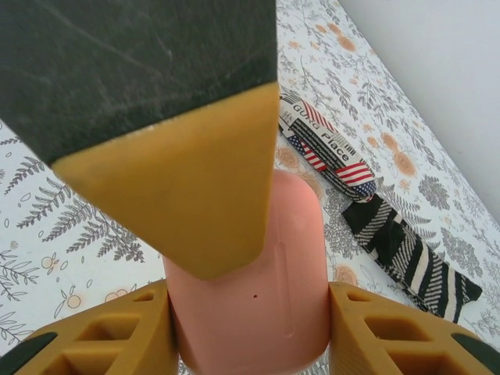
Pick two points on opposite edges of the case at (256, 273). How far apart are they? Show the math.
Physical size ≈ 4.2 cm
Endpoints: (167, 283), (325, 267)
Size in the image = √((325 − 167)² + (283 − 267)²) = 159 px
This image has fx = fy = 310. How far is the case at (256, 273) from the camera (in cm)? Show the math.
Distance = focal length × physical size / size in the image = 310 × 4.2 / 159 = 8.2 cm
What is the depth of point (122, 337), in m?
0.072
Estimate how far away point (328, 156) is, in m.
0.349
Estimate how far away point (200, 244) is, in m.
0.060
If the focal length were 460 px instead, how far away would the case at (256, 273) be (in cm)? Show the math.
Distance = focal length × physical size / size in the image = 460 × 4.2 / 159 = 12.2 cm
